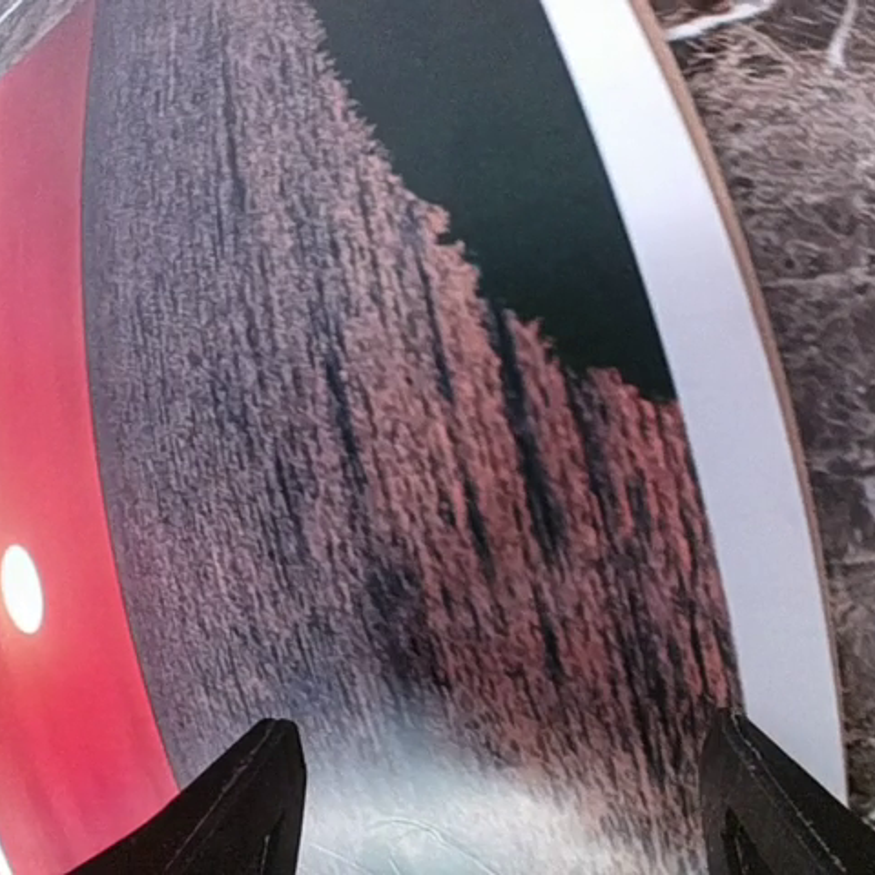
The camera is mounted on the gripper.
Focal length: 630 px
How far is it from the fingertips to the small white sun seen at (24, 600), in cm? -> 15
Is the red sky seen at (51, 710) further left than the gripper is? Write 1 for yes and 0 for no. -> 1
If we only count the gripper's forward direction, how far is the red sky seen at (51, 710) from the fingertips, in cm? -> 3
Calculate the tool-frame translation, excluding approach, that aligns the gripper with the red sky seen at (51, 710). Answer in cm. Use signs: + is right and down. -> [-13, 5]
